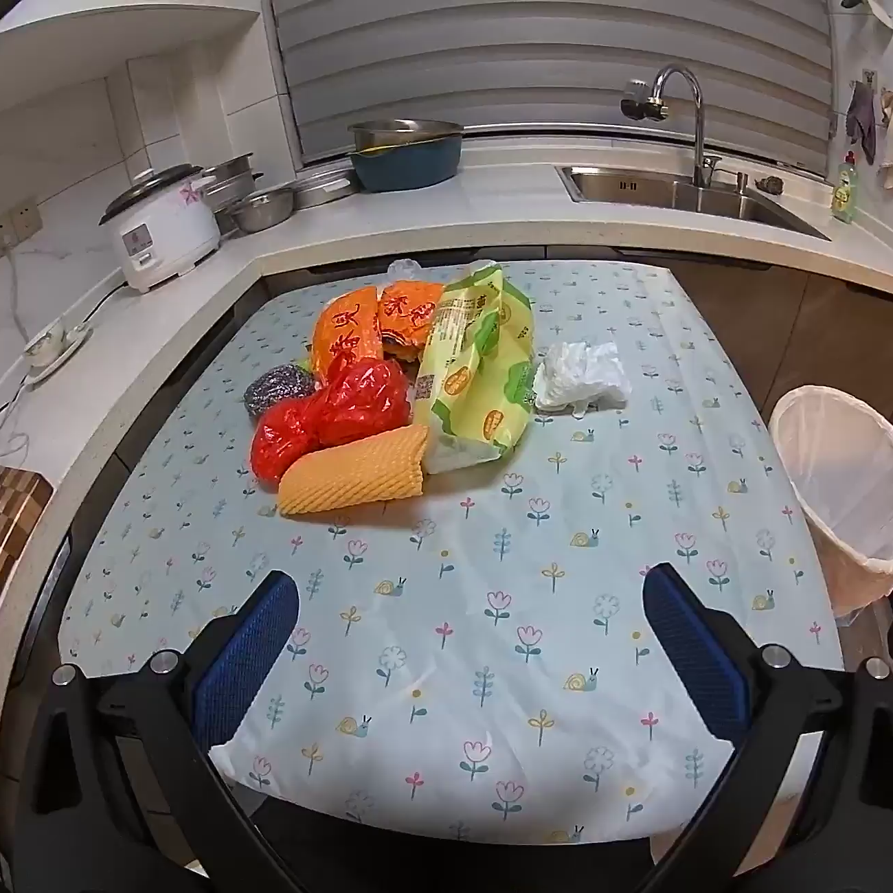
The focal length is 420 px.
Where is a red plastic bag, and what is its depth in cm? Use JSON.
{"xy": [364, 398], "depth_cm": 32.4}
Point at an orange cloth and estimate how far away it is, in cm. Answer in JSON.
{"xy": [371, 469], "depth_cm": 28.5}
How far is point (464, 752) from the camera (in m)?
0.19
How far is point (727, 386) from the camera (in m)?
0.37
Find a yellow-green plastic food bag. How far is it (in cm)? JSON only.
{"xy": [479, 354], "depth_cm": 29.0}
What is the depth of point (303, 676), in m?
0.23
